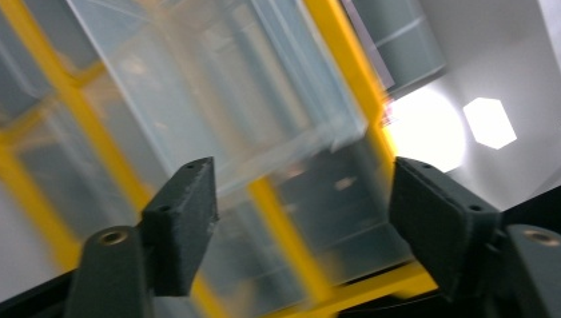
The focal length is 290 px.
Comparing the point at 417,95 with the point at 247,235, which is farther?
the point at 417,95

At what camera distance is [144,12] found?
196 millimetres

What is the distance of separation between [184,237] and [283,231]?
0.507 feet

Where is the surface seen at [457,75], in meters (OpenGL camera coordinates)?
(1.537, 0.726, -2.510)

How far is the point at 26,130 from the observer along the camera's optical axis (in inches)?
9.45

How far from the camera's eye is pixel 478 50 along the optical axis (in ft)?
7.222

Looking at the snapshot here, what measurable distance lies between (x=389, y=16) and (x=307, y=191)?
2.617 metres

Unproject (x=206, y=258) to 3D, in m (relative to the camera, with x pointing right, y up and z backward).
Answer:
(-0.062, -0.083, -0.241)

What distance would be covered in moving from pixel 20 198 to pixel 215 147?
0.185m

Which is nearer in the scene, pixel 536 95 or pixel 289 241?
pixel 289 241

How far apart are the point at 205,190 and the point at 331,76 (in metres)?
0.122

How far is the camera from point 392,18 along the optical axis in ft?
7.790

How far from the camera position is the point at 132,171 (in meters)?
0.233

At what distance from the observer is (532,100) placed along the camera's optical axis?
2.056 metres

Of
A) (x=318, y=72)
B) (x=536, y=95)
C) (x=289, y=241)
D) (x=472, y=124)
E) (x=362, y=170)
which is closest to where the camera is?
(x=318, y=72)

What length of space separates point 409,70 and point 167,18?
265.5cm

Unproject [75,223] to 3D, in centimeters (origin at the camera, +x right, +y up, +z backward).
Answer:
(-18.4, -5.8, -25.7)

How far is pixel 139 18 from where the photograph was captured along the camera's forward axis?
0.645 feet

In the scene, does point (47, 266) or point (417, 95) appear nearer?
point (47, 266)

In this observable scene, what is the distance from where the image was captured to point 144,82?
0.205m

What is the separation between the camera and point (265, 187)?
21.7 cm

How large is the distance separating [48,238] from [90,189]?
0.060 meters

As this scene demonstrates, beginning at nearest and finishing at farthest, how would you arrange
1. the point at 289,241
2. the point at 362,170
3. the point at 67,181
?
1. the point at 362,170
2. the point at 289,241
3. the point at 67,181
